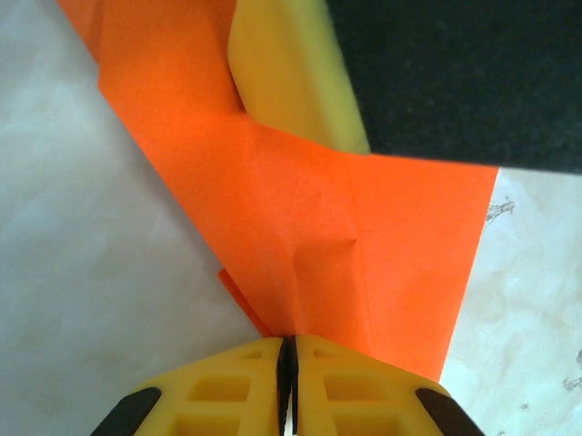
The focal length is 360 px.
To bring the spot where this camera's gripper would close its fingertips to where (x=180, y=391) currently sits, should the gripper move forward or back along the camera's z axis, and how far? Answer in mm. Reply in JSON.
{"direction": "back", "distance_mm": 31}

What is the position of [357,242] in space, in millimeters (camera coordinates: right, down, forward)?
(19, 5, 93)

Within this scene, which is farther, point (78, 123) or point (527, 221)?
point (527, 221)

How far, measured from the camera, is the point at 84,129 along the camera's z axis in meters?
0.074

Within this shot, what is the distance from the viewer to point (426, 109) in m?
0.042

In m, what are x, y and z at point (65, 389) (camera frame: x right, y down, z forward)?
(-0.049, 0.038, 0.079)

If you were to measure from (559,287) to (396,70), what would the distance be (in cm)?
12.0

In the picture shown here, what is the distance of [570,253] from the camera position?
0.120 metres

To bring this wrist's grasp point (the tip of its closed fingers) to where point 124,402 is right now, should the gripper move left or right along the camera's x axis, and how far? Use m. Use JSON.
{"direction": "left", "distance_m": 0.028}

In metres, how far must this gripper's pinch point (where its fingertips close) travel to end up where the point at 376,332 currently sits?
0.025

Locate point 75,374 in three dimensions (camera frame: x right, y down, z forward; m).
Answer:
(-0.047, 0.034, 0.079)

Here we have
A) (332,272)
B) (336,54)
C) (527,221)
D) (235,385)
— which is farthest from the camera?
(527,221)

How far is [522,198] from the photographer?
11.1 cm

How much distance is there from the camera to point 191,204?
0.269 feet

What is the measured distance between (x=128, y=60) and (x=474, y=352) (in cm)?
12.6

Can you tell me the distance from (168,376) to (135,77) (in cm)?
6.1

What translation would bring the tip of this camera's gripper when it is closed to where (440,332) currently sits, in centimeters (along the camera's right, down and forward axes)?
(4.6, -0.1, 1.2)

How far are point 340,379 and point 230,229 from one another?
0.040 meters

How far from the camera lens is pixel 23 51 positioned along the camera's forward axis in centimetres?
7.0

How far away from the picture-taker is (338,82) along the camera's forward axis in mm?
44

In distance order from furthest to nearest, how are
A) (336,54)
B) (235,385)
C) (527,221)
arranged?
(527,221)
(235,385)
(336,54)

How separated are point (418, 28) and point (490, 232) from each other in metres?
0.089

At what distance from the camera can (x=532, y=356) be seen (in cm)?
12.0

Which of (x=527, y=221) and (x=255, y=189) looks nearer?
(x=255, y=189)

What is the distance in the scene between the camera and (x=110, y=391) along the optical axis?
0.082 m

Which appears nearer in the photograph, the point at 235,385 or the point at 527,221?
the point at 235,385

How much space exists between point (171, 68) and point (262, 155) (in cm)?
2.7
